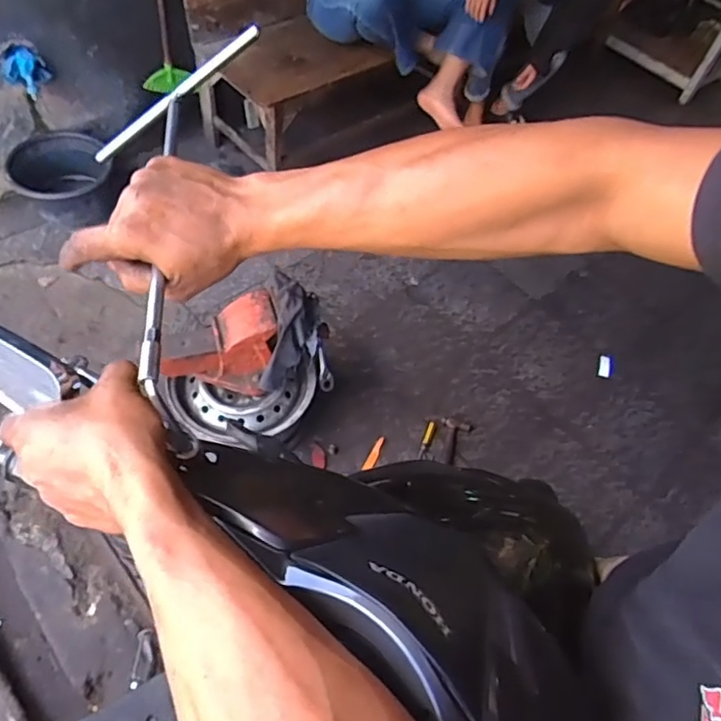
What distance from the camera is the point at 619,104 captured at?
2.377 m

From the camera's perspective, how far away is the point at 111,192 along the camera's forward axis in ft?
5.520

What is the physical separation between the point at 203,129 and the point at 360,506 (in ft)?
5.959

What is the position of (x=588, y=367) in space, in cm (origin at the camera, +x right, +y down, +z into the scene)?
(66.0, 2.0, 170.2)

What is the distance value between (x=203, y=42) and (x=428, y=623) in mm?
1816

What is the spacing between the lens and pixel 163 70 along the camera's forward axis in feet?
5.854

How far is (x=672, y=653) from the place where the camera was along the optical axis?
0.310 metres

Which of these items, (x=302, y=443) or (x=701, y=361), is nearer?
(x=302, y=443)

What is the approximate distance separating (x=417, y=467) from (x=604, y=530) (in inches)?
38.11

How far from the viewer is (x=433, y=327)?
1.702 m

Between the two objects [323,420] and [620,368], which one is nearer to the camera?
[323,420]

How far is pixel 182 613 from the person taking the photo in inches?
11.72

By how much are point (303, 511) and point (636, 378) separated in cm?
156.1

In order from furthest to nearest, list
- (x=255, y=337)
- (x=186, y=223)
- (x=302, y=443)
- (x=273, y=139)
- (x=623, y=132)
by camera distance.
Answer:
(x=273, y=139) > (x=302, y=443) > (x=255, y=337) > (x=186, y=223) > (x=623, y=132)

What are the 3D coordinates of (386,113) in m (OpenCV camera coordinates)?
(0.082, -0.780, 1.856)

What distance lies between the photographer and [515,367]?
166.6 centimetres

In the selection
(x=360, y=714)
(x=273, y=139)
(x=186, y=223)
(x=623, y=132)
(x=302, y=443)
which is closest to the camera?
(x=360, y=714)

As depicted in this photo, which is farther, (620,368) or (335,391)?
(620,368)

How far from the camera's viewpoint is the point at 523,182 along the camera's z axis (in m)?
0.357

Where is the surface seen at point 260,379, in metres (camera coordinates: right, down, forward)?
(-0.231, 0.043, 1.353)

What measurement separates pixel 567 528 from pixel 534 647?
39.0 centimetres

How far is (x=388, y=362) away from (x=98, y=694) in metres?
1.012

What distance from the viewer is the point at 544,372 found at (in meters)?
1.667
